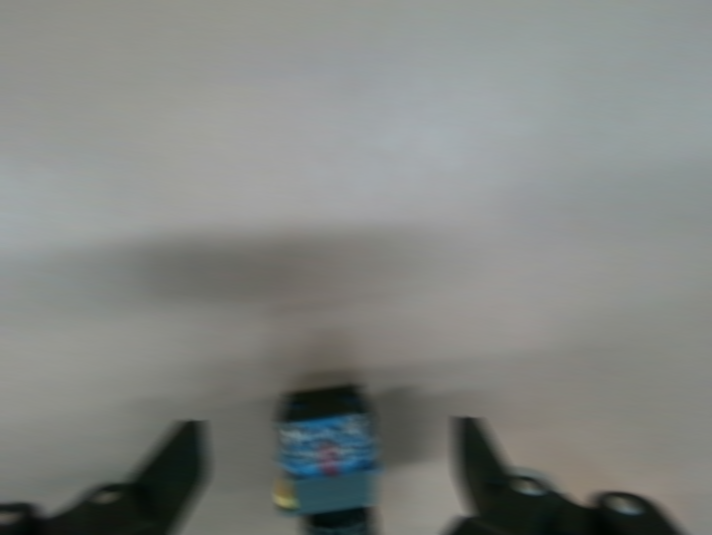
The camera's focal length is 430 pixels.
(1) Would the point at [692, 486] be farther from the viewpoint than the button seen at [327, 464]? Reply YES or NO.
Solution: YES
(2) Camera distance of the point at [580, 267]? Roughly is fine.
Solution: About 18cm
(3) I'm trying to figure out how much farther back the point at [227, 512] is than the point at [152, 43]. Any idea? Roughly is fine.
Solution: About 3cm
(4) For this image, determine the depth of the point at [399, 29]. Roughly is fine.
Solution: About 16cm
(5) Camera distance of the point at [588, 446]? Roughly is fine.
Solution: About 19cm
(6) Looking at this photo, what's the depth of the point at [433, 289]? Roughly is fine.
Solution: About 17cm
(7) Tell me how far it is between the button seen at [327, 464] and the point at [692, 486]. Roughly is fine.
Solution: About 17cm
